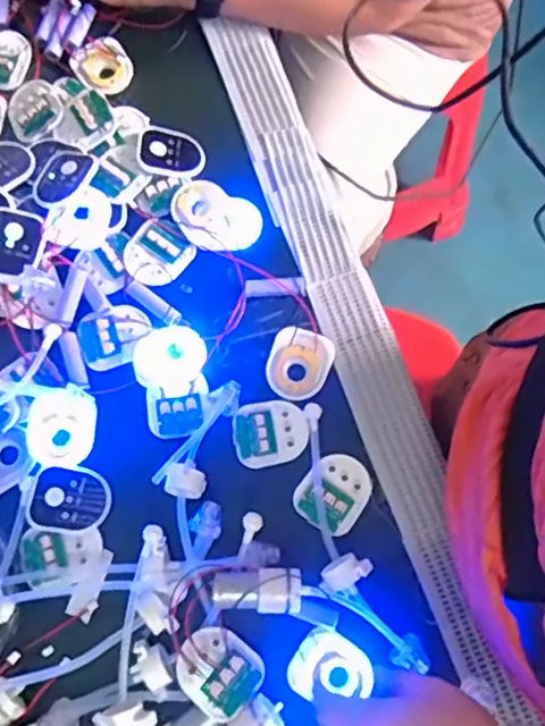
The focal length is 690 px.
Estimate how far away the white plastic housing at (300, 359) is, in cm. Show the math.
Edge pixels: (311, 331), (286, 400)
Actual size ≈ 5.9 cm
Size in the image = sqrt((311 - 286)^2 + (400 - 331)^2) = 73 px
Distance from the camera = focal length * actual size / size in the image = 690 * 5.9 / 73 = 55.8 cm
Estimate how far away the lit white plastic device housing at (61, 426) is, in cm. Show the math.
Edge pixels: (69, 385), (69, 468)
Actual size ≈ 6.4 cm
Size in the image = 468 - 385 = 83 px
Distance from the camera = focal length * actual size / size in the image = 690 * 6.4 / 83 = 53.2 cm
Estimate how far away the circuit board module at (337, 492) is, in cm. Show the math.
Edge pixels: (359, 461), (311, 525)
Actual size ≈ 6.1 cm
Size in the image = sqrt((359 - 311)^2 + (525 - 461)^2) = 80 px
Distance from the camera = focal length * actual size / size in the image = 690 * 6.1 / 80 = 52.6 cm
